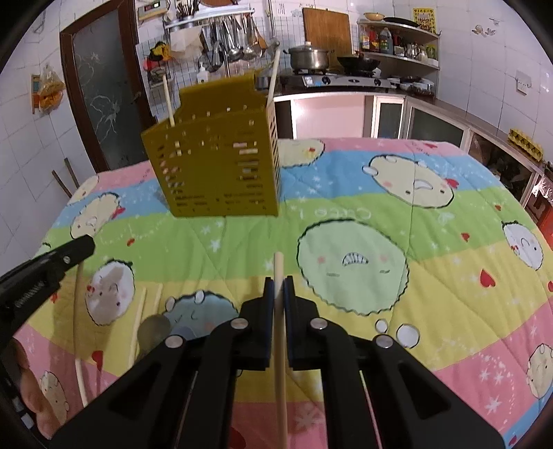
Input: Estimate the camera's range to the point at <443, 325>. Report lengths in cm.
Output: 13.1 centimeters.
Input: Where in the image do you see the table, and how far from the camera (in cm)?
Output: <449, 241>, 18.9 centimeters
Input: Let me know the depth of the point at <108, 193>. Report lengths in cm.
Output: 36.1 centimeters.
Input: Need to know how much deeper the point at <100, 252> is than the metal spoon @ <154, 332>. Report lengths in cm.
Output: 8.2 centimeters.
